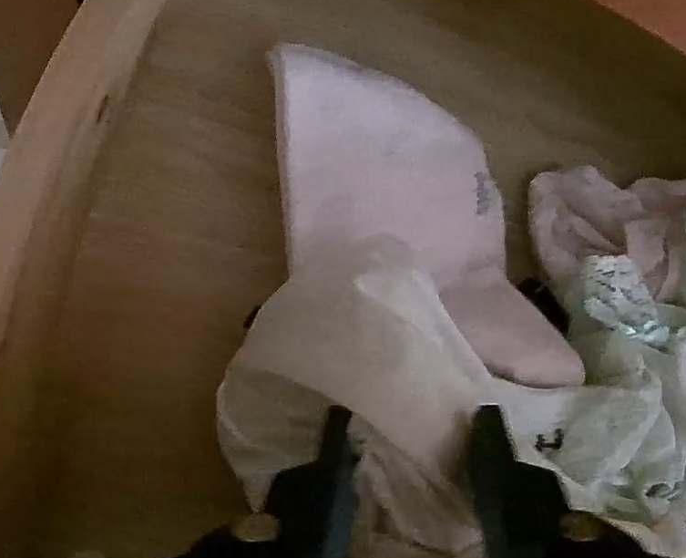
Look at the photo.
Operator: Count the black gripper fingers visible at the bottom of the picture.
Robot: Two.
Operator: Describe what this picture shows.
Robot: A black two-fingered gripper is positioned over pale pink and white fabric items lying on a wooden surface with a raised edge.
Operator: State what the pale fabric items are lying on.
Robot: They are lying on a brown wooden surface with a raised edge.
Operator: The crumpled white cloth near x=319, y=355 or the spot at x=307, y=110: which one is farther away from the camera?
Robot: The spot at x=307, y=110.
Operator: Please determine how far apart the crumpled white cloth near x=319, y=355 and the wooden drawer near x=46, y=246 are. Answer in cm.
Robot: 7.4 cm.
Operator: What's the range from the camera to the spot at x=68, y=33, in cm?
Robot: 12.0 cm.
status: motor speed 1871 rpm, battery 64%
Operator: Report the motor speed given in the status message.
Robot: The motor speed is 1871 rpm.
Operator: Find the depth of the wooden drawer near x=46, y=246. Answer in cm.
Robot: 12.5 cm.
